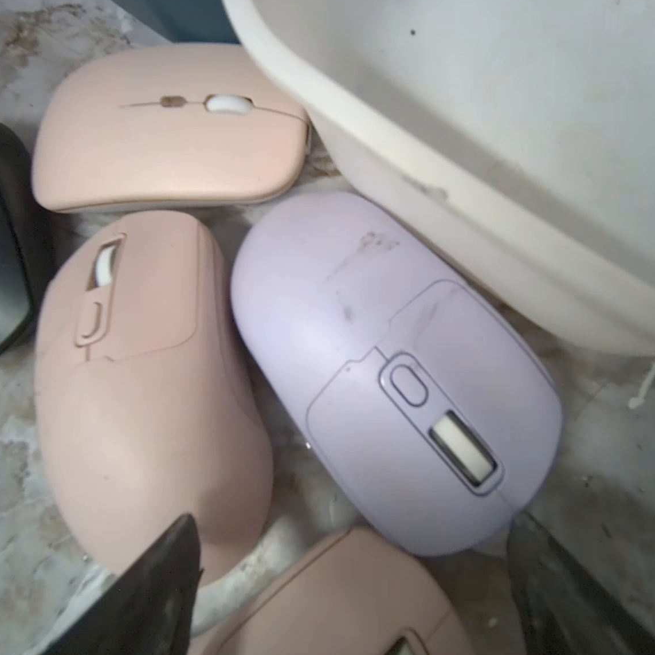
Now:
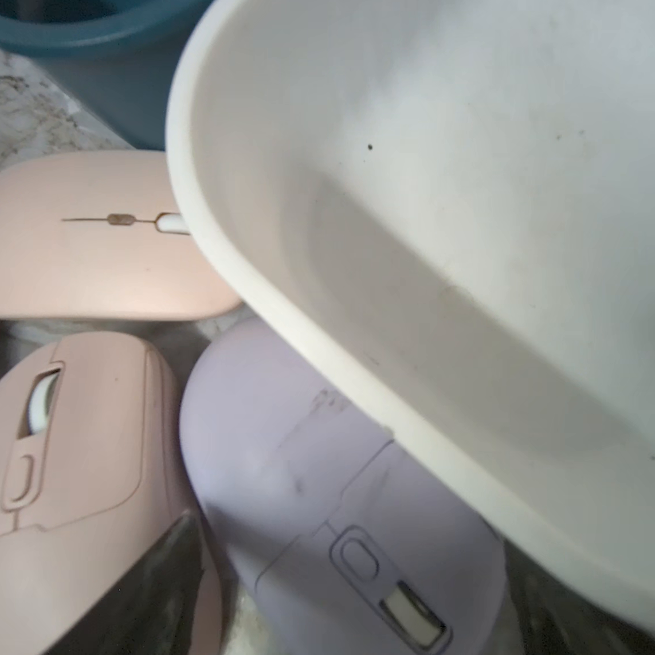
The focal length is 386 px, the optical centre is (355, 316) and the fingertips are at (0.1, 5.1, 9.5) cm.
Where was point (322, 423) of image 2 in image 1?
[370, 259]
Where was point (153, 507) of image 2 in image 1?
[208, 354]
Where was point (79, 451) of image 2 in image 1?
[141, 299]
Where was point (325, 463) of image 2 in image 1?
[374, 295]
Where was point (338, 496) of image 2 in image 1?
[387, 323]
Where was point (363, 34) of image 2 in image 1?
out of view
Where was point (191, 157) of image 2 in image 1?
out of view
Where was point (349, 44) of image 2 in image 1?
out of view
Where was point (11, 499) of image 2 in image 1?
[82, 337]
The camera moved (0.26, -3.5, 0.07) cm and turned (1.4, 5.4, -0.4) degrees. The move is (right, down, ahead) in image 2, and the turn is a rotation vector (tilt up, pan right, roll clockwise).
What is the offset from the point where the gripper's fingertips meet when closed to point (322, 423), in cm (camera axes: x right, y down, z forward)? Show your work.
Match in image 1: (370, 259)
Lens distortion: small
With the camera's turn undone = (370, 259) rotated by (-1.4, -5.4, 0.4) degrees = (334, 269)
Disparity in y = 269 - 423 = -154 px
Pixels from centre = 269 - 316 = -47 px
Depth = (focal length * move down - pixels from centre * move ahead) / disparity = (386 * (-3.5) - (-47) * 0.07) / (-154) = (-1351 - (-3.29)) / (-154) = -1347.71 / (-154) = 8.8 cm
Right of the camera = (x - centre x) * depth / focal length = (322 - 355) * 8.8 / 386 = -0.8 cm
Down from the camera = (y - centre y) * depth / focal length = (423 - 316) * 8.8 / 386 = 2.4 cm
Offset = (right, down, depth) - fingertips = (-0.8, 2.4, 8.8) - (0.1, 5.1, 9.5) = (-0.9, -2.7, -0.7) cm
Would closing now pinch that exact spot? no
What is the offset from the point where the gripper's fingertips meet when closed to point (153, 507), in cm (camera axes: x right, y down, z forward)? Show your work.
Match in image 1: (208, 354)
Lens distortion: small
With the camera's turn undone = (208, 354) rotated by (-1.4, -5.4, 0.4) degrees = (164, 364)
Disparity in y = 364 - 507 = -143 px
Pixels from centre = 364 - 316 = 48 px
Depth = (focal length * move down - pixels from centre * move ahead) / disparity = (386 * (-3.5) - 48 * 0.07) / (-143) = (-1351 - 3.36) / (-143) = -1354.36 / (-143) = 9.5 cm
Right of the camera: about -4.9 cm
Down from the camera: about 4.4 cm
Offset = (right, down, depth) - fingertips = (-4.9, 4.4, 9.5) - (0.1, 5.1, 9.5) = (-5.0, -0.7, 0.0) cm
Would closing now pinch that exact spot? no
